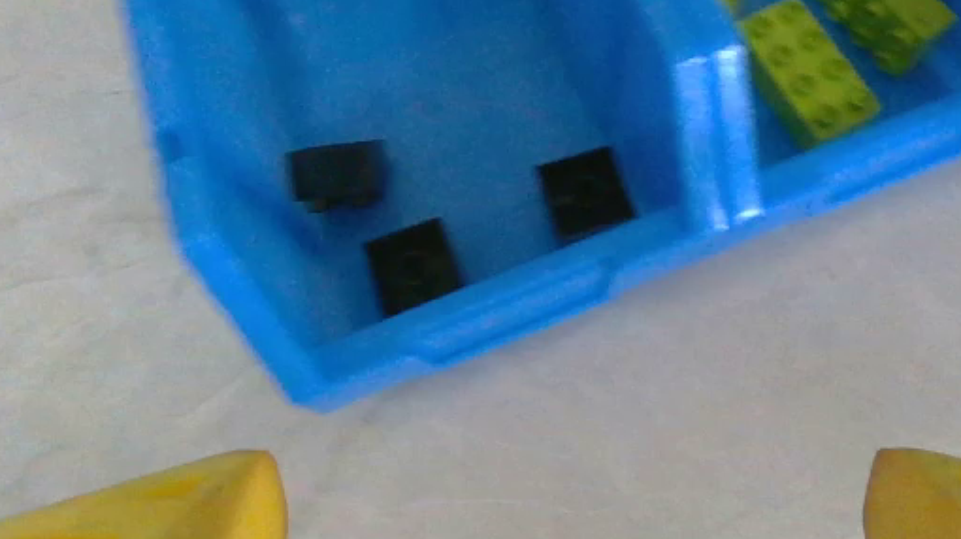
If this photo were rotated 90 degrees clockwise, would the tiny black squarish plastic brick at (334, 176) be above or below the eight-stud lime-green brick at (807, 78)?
Above.

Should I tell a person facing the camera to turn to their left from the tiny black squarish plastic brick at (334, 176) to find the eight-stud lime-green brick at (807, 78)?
Yes.

